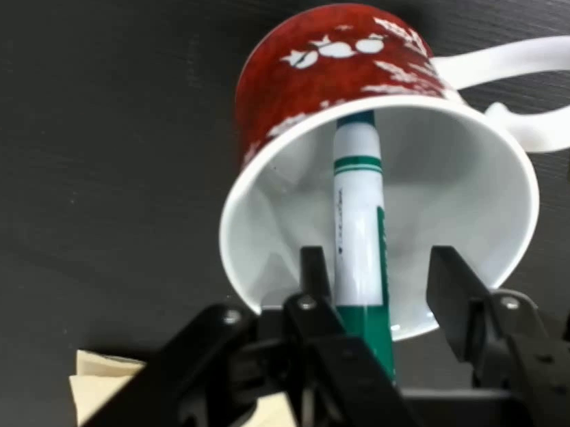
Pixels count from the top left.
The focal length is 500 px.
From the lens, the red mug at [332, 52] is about 17 cm away.
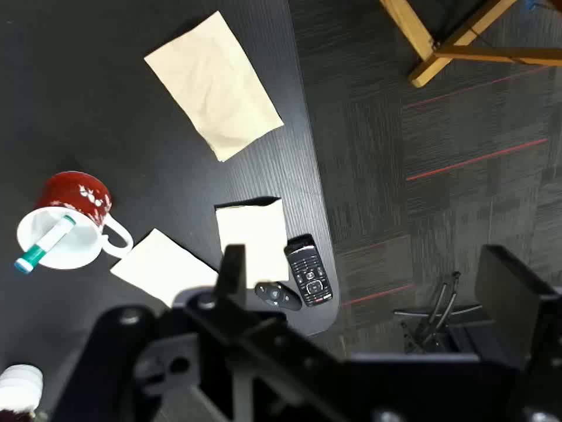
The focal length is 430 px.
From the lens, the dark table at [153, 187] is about 62 cm away.
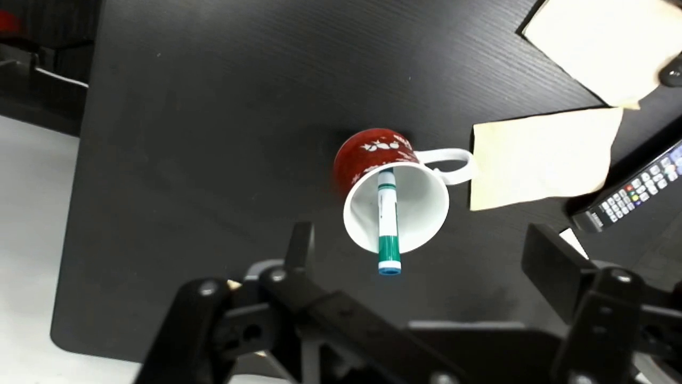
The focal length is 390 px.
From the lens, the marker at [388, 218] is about 36 cm away.
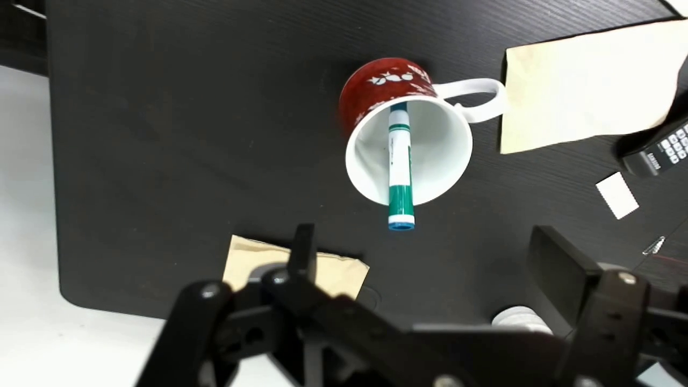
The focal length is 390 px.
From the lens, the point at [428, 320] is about 56 cm away.
